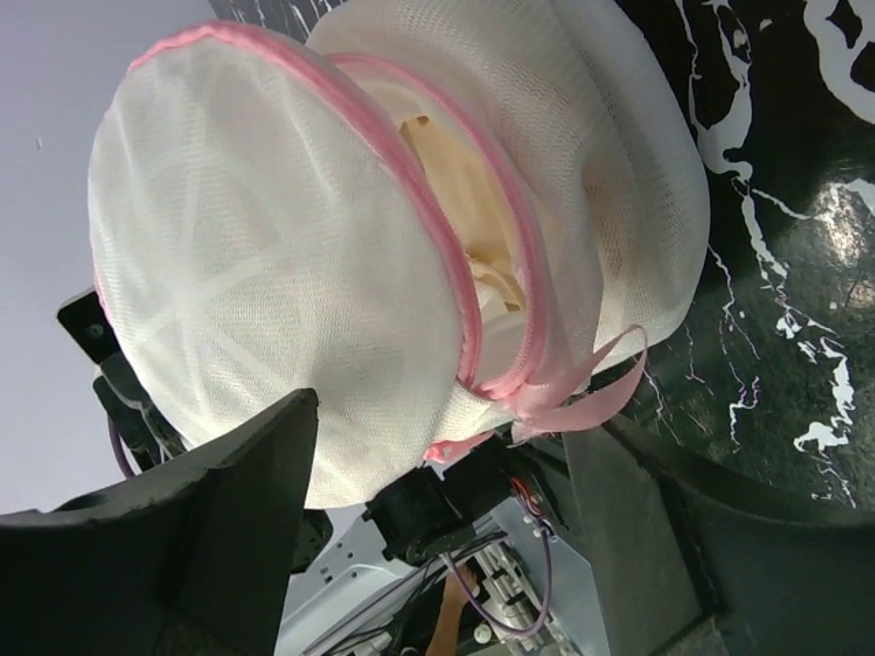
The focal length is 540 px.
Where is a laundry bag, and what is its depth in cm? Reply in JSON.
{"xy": [427, 215], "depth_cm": 12.5}
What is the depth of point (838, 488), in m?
0.178
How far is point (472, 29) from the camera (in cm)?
13.0
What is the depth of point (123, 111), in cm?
16.3
